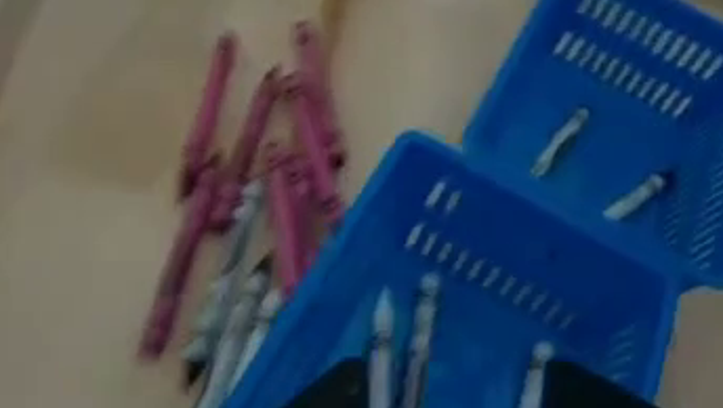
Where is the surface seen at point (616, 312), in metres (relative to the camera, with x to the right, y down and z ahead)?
(0.097, 0.041, 0.250)

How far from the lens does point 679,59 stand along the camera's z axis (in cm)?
33.9

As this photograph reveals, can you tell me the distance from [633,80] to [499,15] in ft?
0.27

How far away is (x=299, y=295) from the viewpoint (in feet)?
0.66

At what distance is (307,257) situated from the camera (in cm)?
27.0

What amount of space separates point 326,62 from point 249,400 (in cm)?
19.7

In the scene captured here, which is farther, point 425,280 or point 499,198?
point 425,280

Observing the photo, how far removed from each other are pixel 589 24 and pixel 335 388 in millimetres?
304

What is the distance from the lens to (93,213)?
0.27m

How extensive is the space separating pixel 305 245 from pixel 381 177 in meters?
0.06

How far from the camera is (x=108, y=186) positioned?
0.908 ft

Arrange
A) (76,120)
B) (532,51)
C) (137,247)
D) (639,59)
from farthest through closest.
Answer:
1. (639,59)
2. (532,51)
3. (76,120)
4. (137,247)

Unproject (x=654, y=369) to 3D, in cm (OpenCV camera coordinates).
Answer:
(9.6, 5.4, 21.2)

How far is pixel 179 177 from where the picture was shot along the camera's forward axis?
28.4cm

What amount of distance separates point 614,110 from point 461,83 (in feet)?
0.27

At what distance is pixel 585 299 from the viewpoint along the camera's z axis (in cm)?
25.6

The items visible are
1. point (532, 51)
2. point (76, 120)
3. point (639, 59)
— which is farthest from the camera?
point (639, 59)

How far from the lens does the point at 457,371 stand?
25.6cm

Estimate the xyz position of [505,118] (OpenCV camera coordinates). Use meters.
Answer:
(0.071, -0.041, 0.335)

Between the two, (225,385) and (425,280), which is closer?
(225,385)

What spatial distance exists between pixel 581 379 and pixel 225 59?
0.26m

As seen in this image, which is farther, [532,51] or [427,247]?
[532,51]

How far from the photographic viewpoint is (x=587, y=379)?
92 mm
